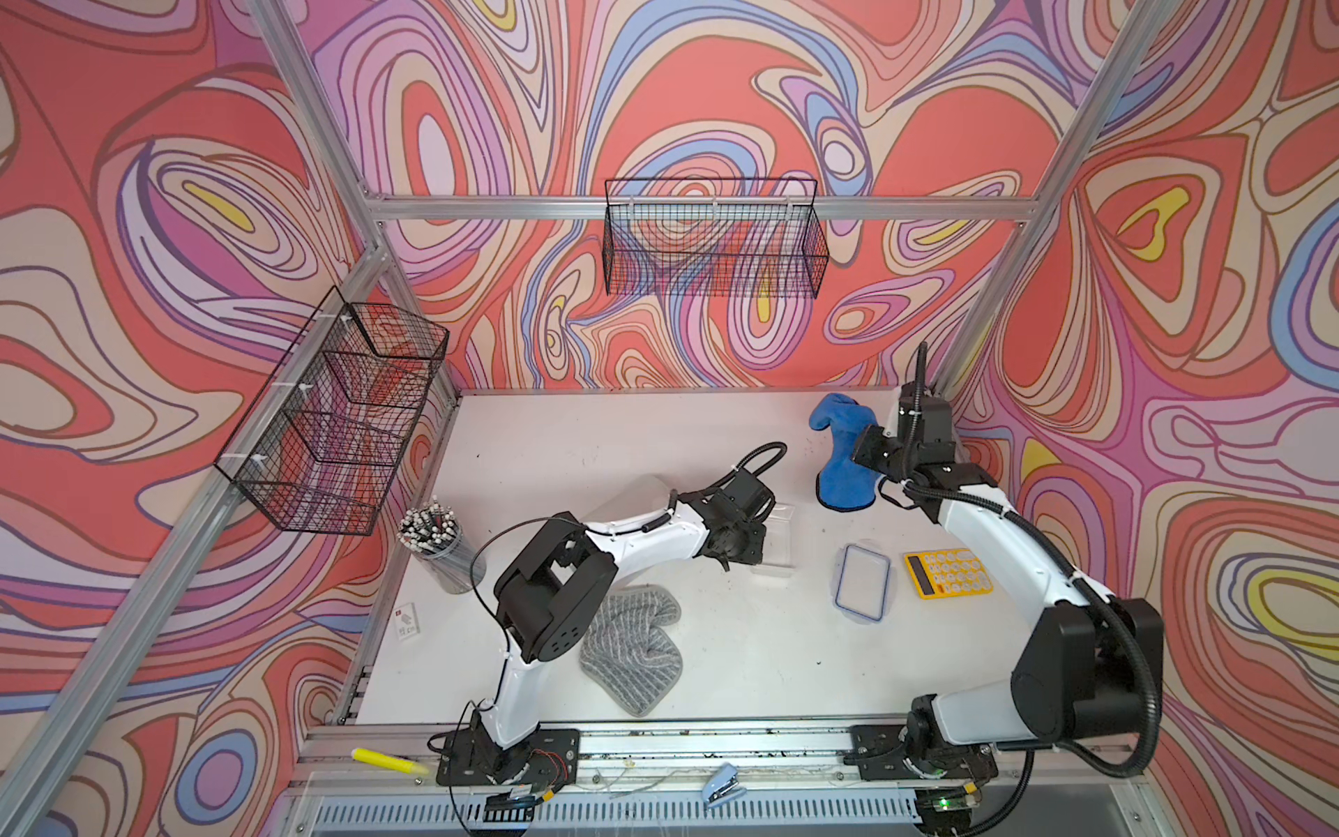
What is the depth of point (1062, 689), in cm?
42.7
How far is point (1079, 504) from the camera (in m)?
0.840
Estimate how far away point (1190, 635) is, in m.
0.659
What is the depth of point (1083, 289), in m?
0.829
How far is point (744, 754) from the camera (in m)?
0.762
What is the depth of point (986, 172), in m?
0.888
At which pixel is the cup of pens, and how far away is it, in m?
(439, 532), 0.785 m
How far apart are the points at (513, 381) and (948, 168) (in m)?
0.994
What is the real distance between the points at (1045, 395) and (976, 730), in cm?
61.3
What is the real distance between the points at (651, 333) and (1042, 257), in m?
0.757
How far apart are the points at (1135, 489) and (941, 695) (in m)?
0.418
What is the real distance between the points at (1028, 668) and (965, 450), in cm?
80.5
